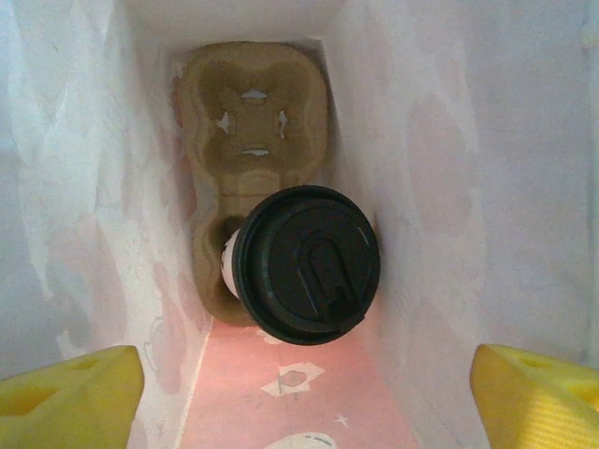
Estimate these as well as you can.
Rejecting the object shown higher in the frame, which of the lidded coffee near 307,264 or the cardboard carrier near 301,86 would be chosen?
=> the lidded coffee
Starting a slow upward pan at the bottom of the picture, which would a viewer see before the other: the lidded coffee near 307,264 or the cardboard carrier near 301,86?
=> the lidded coffee
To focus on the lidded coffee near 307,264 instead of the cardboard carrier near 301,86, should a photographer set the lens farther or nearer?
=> nearer
